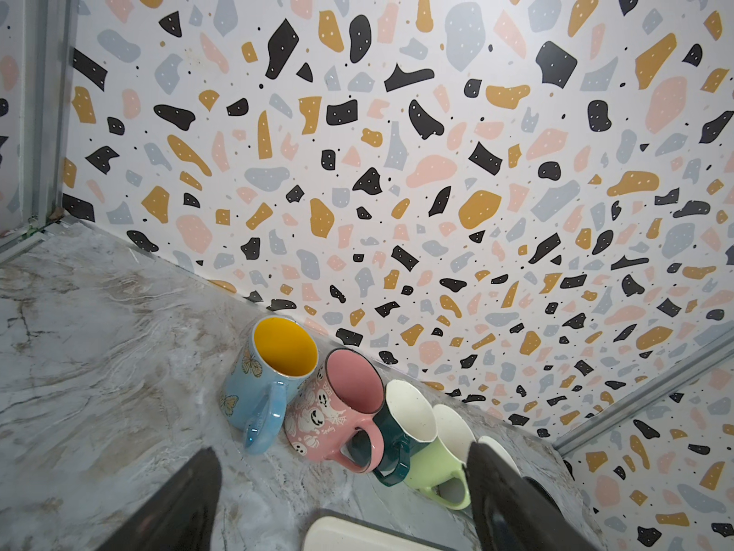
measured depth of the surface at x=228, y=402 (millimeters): 350
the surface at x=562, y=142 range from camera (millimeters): 480
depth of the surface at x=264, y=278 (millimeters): 545
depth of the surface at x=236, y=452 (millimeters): 342
